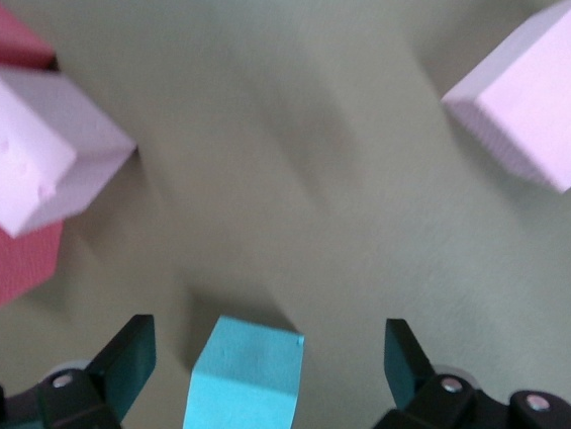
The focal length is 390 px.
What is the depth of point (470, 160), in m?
0.232
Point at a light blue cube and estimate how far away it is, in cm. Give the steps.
Location: (247, 373)
Opposite edges: (192, 370), (299, 388)
Apparent span = √((299 - 192)² + (388 - 370)²) = 109 px
Real span ≈ 5.9 cm
Distance from the camera = focal length · real span / apparent span = 390 · 5.9 / 109 = 21.1 cm
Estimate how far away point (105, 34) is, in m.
0.237
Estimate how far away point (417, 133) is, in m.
0.232
